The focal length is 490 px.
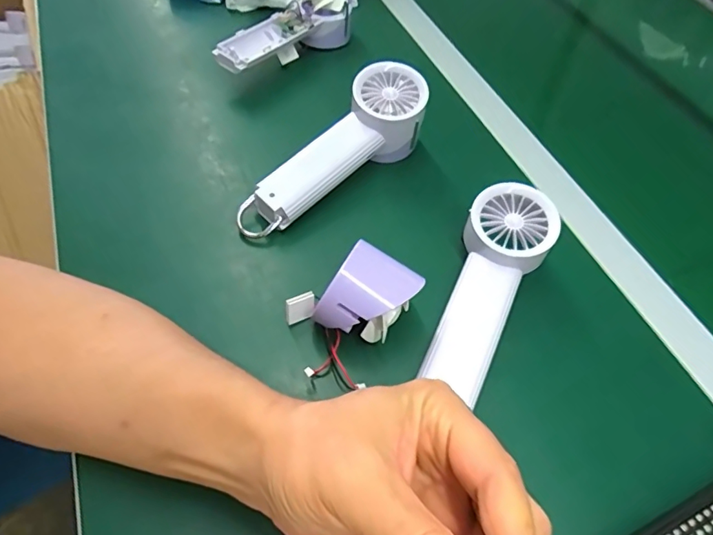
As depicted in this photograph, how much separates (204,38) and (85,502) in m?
0.475

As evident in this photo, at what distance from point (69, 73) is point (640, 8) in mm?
847

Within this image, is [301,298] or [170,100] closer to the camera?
[301,298]

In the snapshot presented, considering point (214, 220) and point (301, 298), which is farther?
point (214, 220)

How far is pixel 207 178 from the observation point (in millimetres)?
427

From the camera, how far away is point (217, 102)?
1.613 feet

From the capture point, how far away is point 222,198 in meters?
0.413

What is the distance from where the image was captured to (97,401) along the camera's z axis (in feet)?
0.783

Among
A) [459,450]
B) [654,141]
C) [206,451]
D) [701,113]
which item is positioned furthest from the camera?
[654,141]

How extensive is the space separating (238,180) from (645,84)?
0.814m

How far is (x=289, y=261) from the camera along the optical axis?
38.4 cm

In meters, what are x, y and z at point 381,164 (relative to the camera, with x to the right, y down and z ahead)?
(0.022, -0.093, 0.442)

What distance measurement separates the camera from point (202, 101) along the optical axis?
0.493 m

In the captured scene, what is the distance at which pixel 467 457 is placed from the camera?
18.6cm

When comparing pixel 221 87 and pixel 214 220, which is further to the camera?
pixel 221 87

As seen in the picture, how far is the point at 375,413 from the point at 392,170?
0.290m

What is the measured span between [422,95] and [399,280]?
7.14 inches

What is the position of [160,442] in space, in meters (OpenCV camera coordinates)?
(-0.092, 0.083, 0.231)

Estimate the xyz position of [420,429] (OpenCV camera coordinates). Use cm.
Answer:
(2.7, 6.7, 20.2)

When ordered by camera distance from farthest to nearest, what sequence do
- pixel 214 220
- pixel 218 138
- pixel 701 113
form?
pixel 701 113 → pixel 218 138 → pixel 214 220

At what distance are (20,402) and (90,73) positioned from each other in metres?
0.395

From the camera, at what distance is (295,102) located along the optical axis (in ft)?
1.746

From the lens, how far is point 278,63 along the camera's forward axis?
0.524m
